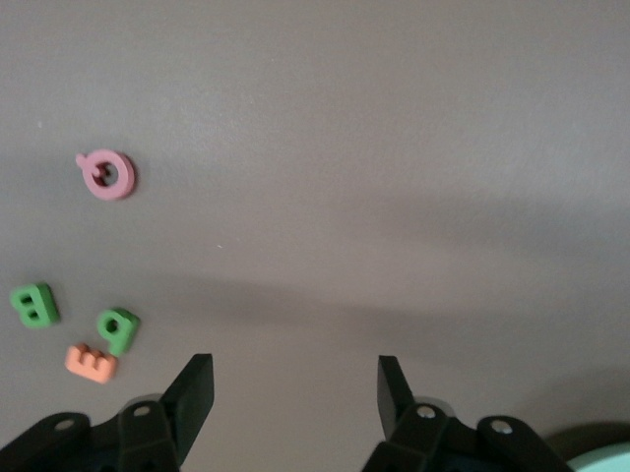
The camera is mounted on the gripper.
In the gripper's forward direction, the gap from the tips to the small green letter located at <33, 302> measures one hundred ten millimetres.
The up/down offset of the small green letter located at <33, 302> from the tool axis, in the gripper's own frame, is seven millimetres up.
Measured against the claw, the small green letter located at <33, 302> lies left.
